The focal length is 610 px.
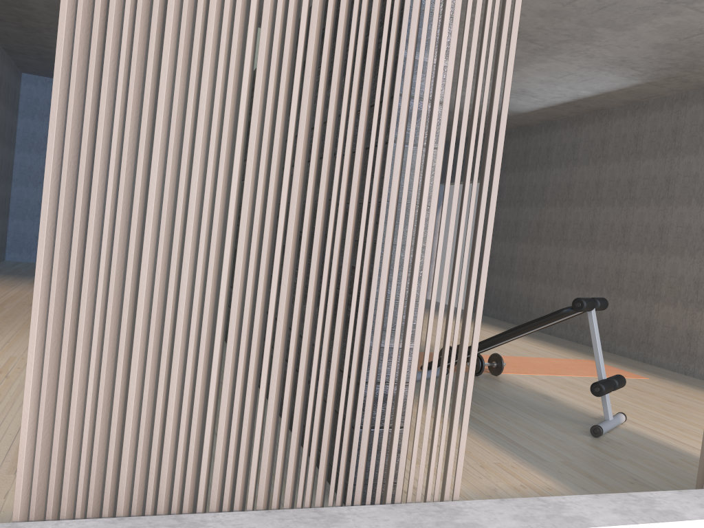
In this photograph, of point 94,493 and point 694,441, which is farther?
point 694,441

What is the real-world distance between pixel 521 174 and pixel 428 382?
5147mm

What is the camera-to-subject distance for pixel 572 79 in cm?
612

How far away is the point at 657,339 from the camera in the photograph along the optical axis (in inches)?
242

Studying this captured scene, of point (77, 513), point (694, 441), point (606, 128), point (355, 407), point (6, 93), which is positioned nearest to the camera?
point (77, 513)

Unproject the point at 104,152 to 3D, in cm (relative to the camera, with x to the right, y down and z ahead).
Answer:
(-54, -24, 132)

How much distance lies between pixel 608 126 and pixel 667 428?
14.3ft

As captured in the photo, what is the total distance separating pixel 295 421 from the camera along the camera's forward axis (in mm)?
1510

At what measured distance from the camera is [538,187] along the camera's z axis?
8.17m

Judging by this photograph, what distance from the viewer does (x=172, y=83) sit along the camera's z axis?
1366 millimetres

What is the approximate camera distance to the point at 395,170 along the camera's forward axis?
5.08 feet

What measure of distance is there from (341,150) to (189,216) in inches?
15.6

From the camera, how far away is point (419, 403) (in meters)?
1.63

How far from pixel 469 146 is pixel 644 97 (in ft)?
18.9

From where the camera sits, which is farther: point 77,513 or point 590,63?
point 590,63

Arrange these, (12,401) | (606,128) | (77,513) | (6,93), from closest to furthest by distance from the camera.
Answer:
(77,513) < (12,401) < (606,128) < (6,93)

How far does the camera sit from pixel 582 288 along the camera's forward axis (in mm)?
7218

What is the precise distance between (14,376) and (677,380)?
523cm

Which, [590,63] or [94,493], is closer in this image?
[94,493]

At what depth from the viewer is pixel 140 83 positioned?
4.41 feet

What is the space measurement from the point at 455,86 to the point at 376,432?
597 centimetres

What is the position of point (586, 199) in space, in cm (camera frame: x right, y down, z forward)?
(281, -78, 729)

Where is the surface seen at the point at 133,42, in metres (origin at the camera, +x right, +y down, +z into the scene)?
(-0.47, -0.48, 1.32)
